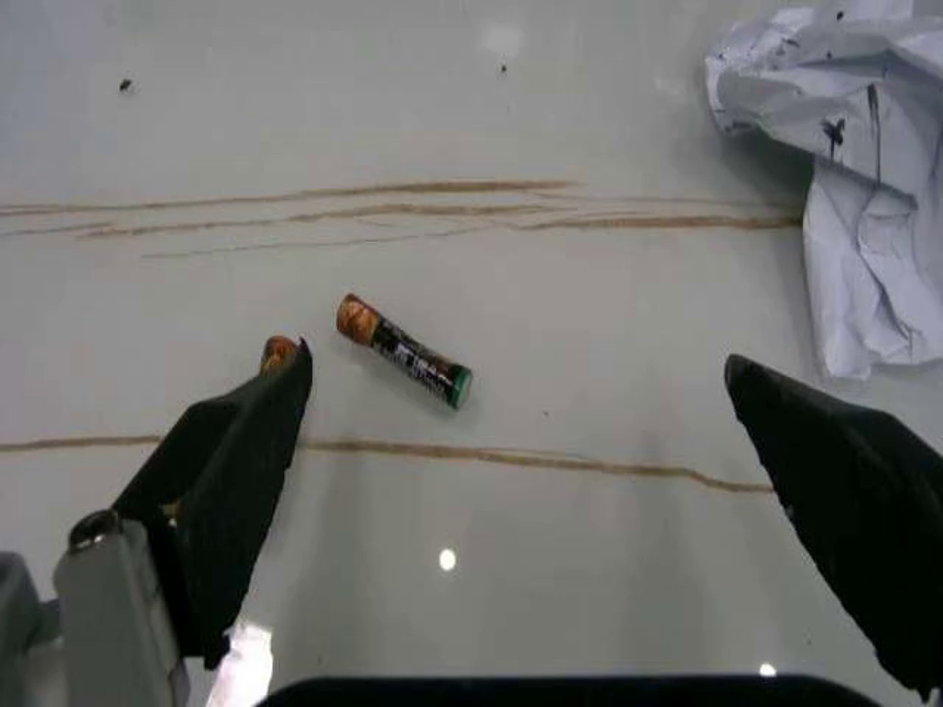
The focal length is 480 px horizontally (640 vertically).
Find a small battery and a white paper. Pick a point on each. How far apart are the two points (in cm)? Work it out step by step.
Small battery: at (447, 379), depth ≈ 13.5 cm
White paper: at (840, 80), depth ≈ 15.6 cm
Gap across the image ≈ 14.8 cm
Depth gap = 15.6 - 13.5 = 2.1 cm
Distance = sqrt(gap across the image^2 + depth gap^2) = sqrt(14.8^2 + 2.1^2) = 14.9 cm
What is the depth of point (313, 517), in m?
0.122
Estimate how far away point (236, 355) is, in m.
0.146
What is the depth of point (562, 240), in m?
0.172
